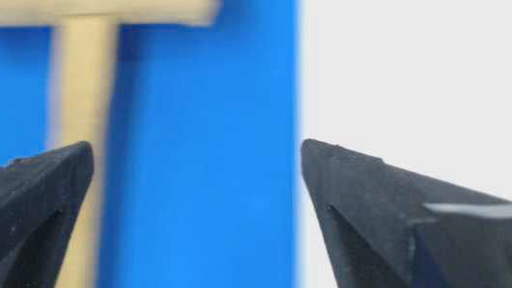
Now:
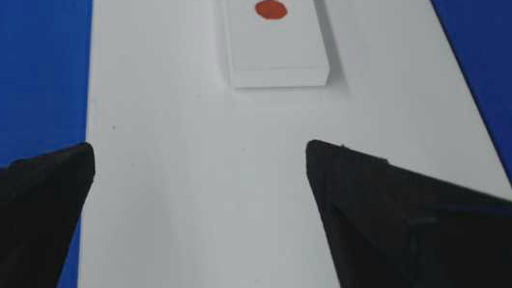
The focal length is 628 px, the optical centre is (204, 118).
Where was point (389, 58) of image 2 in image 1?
out of view
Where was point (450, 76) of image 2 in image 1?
out of view
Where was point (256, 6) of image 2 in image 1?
out of view
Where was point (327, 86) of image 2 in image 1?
out of view
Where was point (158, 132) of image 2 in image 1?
out of view
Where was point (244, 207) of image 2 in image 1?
out of view
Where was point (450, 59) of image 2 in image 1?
out of view
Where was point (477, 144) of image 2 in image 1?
out of view
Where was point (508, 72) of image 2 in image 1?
out of view
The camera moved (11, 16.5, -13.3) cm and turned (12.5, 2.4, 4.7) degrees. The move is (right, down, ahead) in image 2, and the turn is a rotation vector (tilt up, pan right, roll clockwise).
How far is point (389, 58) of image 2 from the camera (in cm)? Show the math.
Same point in image 1: out of view, so can't triangulate
Estimated depth ~ 37.6 cm
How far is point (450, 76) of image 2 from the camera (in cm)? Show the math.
Same point in image 1: out of view, so can't triangulate
Estimated depth ~ 36.9 cm
